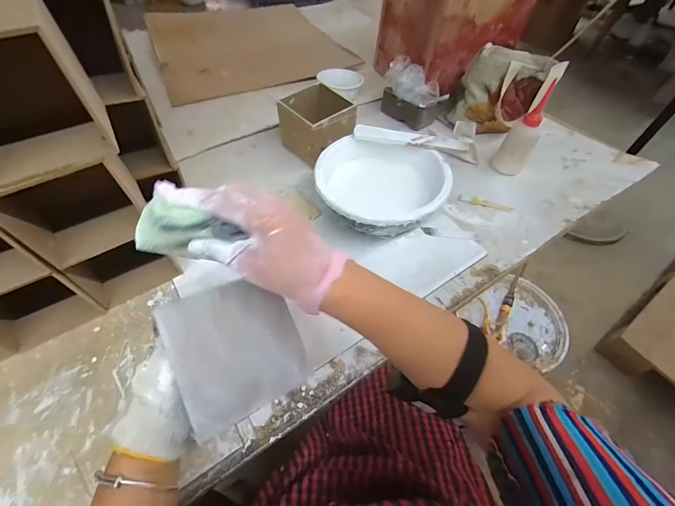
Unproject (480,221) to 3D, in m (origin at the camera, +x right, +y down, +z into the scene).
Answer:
(0.264, -0.057, 0.588)

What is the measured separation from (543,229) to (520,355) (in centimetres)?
43.0

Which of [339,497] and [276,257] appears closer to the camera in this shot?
[276,257]

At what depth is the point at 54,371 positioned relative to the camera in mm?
410

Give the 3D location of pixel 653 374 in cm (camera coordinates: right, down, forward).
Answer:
(94.8, 36.3, 95.5)

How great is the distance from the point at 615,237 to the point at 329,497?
63.77 inches

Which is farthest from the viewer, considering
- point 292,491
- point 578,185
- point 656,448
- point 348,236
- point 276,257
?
point 656,448

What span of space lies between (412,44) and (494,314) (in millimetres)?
727

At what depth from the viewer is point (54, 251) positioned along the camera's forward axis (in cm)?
36.9

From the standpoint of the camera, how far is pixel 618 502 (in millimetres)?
173

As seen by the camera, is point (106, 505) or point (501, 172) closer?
point (106, 505)

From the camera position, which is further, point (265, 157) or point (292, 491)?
point (265, 157)

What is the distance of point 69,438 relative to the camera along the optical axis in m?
0.367

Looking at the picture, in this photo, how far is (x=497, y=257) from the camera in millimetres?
530

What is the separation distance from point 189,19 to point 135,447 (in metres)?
1.220

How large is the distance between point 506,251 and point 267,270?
0.444m

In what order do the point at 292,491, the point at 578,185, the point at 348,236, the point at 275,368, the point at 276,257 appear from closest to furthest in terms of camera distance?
the point at 276,257, the point at 275,368, the point at 292,491, the point at 348,236, the point at 578,185

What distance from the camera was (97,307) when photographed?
452 mm

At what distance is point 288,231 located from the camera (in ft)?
0.802

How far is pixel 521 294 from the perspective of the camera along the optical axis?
0.932 meters

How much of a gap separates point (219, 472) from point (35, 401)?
0.248 m

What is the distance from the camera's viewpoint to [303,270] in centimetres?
25.0

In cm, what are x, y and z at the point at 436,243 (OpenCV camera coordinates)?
(16.6, -1.6, 53.4)
